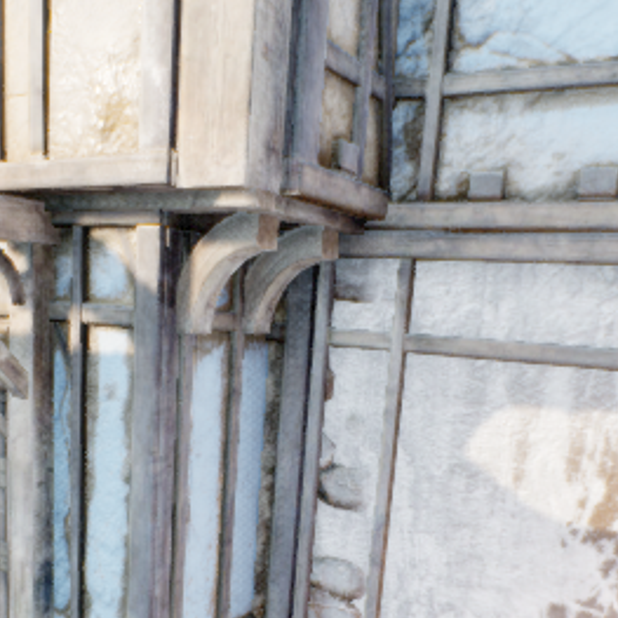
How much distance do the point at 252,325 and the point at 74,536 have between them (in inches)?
57.1

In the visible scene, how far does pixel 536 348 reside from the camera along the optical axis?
3.67m

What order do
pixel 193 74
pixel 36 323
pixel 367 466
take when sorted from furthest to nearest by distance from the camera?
1. pixel 367 466
2. pixel 36 323
3. pixel 193 74

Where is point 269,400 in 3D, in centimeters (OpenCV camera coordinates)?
(-24, 54, 428)

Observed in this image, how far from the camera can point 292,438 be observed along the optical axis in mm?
4166

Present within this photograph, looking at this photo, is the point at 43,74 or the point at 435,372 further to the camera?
the point at 435,372

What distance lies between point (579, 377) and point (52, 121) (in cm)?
268

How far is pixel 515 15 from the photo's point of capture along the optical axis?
3.83 meters

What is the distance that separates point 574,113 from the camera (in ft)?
12.2

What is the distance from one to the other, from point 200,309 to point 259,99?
3.10 feet

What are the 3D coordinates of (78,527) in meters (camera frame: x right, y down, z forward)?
(-1.21, 1.14, 3.69)

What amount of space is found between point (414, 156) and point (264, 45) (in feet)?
3.74

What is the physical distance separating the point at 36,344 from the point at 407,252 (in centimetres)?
192

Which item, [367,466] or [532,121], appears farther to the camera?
[367,466]

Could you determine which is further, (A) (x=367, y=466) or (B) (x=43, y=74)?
(A) (x=367, y=466)

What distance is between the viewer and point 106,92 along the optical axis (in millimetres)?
3418

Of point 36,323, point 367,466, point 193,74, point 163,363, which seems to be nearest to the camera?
point 193,74

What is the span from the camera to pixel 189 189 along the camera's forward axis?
325 cm

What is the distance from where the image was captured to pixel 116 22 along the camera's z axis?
3.40 meters

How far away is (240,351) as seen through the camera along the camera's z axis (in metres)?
3.98

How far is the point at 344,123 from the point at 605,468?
1984 mm

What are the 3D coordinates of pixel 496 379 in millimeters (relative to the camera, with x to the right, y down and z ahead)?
(908, 375, 3774)

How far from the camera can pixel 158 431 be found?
347cm
